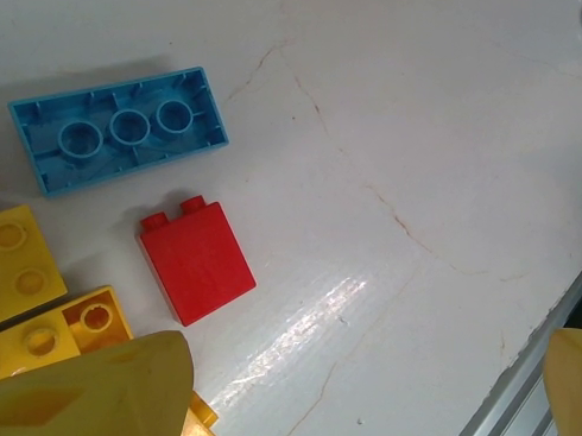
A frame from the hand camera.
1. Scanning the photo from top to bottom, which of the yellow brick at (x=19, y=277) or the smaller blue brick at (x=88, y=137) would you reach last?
the yellow brick
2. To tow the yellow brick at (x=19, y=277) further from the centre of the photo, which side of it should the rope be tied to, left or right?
left
